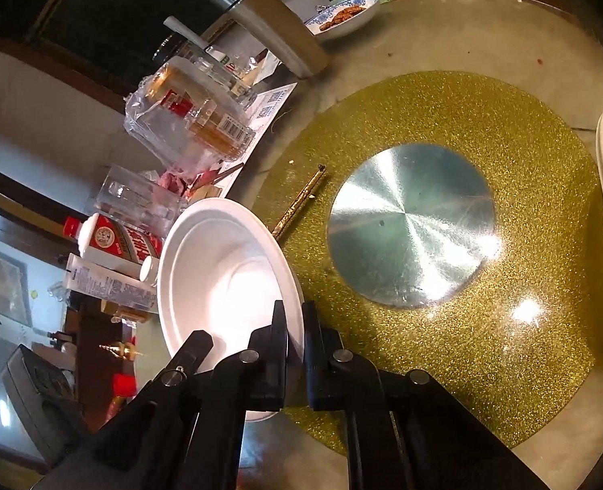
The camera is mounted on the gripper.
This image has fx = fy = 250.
Prompt: What's the camera's distance to the surface at x=230, y=268? Round it.
Response: About 17 centimeters

Prompt: Depth reading at the silver disc at x=412, y=228? Round it.
Response: About 14 centimeters

Prompt: Guess how far the glittery gold mat at x=477, y=369 is from the lens. Round it.
Response: About 10 centimeters

Prompt: What's the range from the camera to the surface at x=270, y=385? Round it.
Response: About 7 centimeters

Prompt: Which is closest to the camera between the surface at x=285, y=254 and the surface at x=393, y=53?
Response: The surface at x=285, y=254

Prompt: Estimate the distance between the camera and the surface at x=385, y=374. Round it.
Response: About 7 centimeters

Prompt: How far does the glittery gold mat at x=477, y=369 sit from the silver disc at x=412, y=228? Round it.
Response: About 9 centimeters

Prompt: Compute the depth of the surface at x=321, y=317 in camera coordinates. Round it.
Response: About 17 centimeters

